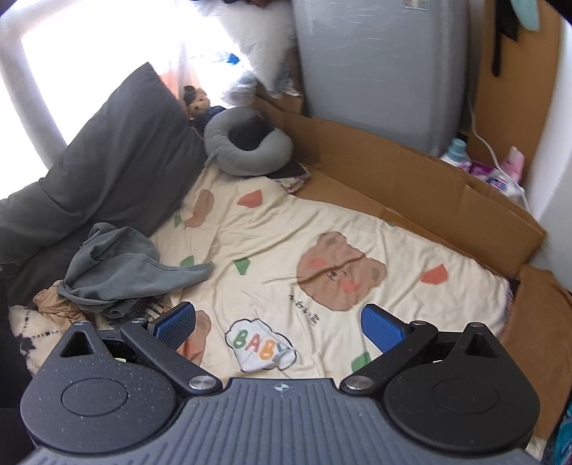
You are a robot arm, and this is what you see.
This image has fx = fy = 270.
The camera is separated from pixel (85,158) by 0.57 meters.
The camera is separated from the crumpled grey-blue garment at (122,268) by 0.60 meters.
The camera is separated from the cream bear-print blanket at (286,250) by 0.69 meters.
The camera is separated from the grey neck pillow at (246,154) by 0.77 meters.
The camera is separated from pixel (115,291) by 0.55 meters.
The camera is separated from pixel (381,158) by 0.66 meters.
